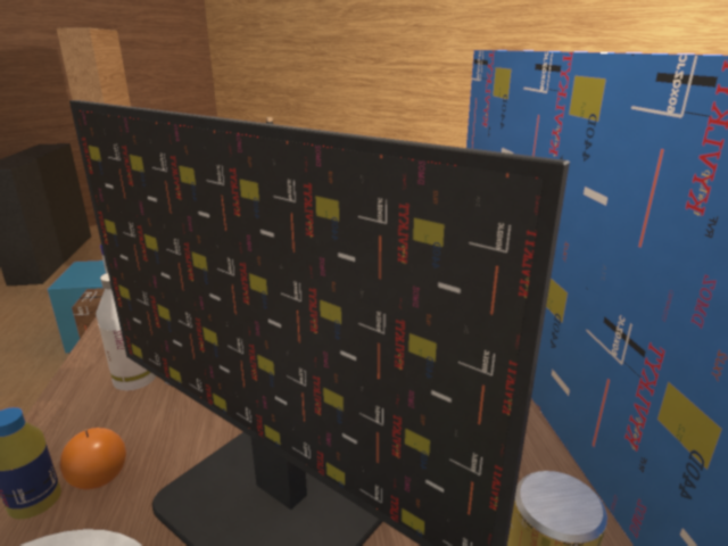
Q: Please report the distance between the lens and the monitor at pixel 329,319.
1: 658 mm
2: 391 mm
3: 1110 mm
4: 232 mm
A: 2
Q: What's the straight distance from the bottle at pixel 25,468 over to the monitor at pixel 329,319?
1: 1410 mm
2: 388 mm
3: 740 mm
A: 2
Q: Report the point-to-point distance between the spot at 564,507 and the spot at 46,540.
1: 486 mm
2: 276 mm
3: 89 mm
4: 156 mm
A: 1
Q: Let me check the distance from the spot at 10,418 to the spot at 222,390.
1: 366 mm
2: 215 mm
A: 2
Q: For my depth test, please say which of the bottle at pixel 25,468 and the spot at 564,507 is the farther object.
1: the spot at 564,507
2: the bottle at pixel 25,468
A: 2
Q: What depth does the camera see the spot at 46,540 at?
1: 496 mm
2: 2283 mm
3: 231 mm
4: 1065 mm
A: 1
